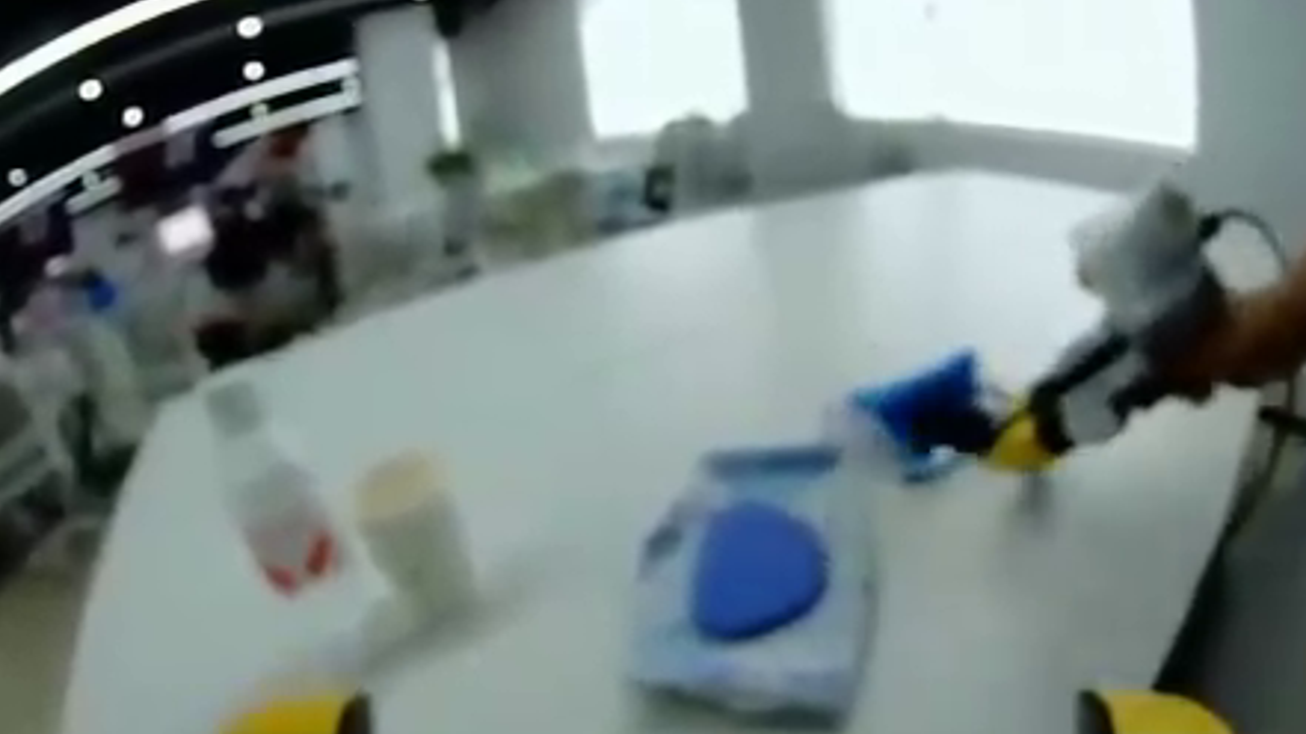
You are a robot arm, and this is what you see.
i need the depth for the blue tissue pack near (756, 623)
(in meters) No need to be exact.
0.31 meters

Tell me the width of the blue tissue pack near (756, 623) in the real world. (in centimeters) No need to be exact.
13 centimeters

